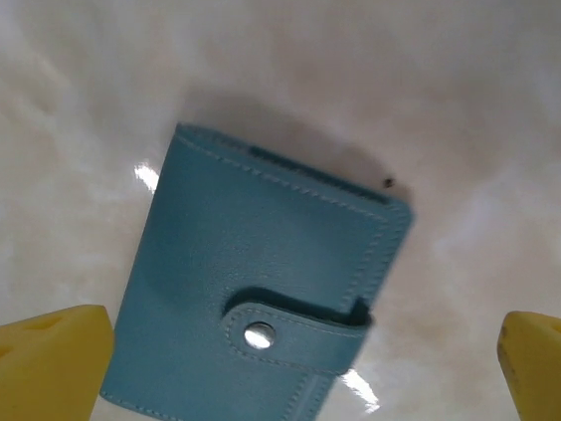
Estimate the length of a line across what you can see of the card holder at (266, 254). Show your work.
Actual size: about 7.8 cm
Opposite edges: (137, 258), (363, 337)
Size in the image = sqrt((363 - 137)^2 + (337 - 258)^2) = 239 px
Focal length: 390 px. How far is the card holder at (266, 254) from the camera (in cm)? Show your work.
Distance from the camera = focal length * actual size / size in the image = 390 * 7.8 / 239 = 12.7 cm
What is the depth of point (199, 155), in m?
0.113
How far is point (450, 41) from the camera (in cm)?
11.9
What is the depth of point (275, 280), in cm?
12.4
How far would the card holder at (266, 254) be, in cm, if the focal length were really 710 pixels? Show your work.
Distance from the camera = focal length * actual size / size in the image = 710 * 7.8 / 239 = 23.2 cm
